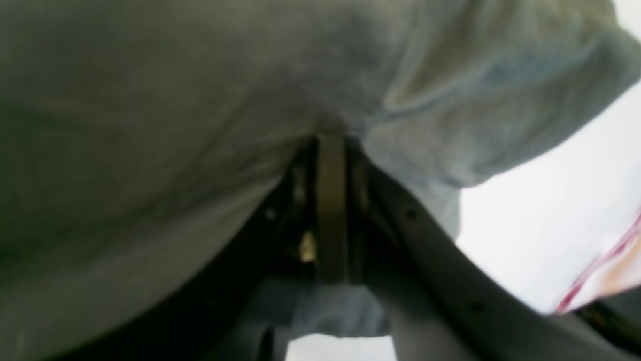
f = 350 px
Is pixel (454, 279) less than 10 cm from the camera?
yes

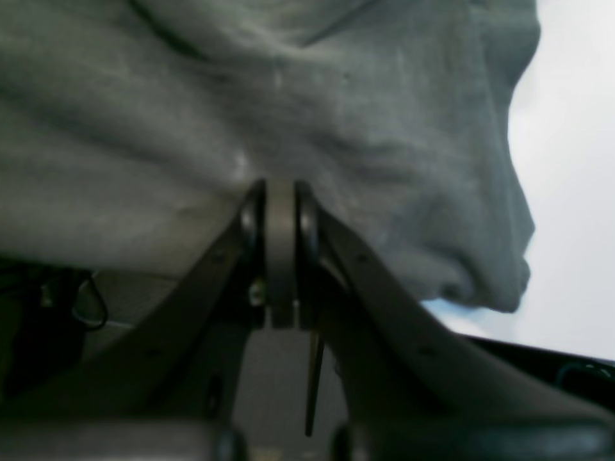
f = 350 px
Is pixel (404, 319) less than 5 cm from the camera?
no

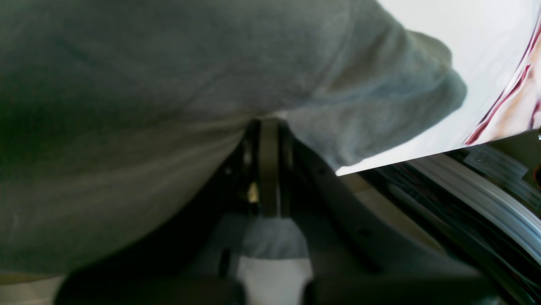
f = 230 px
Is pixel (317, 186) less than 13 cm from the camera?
yes

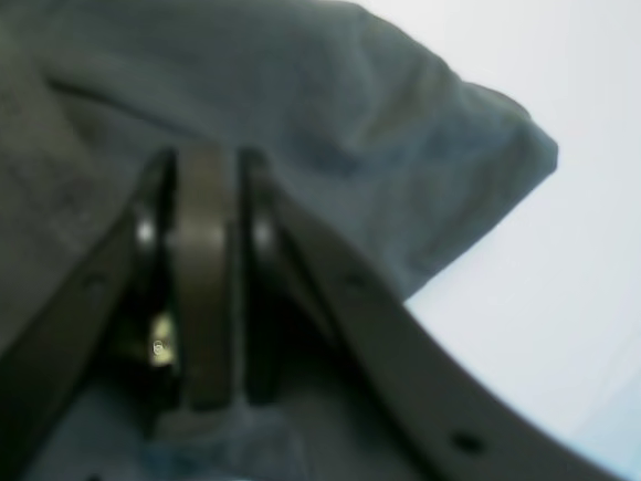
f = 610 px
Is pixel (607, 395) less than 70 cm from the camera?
yes

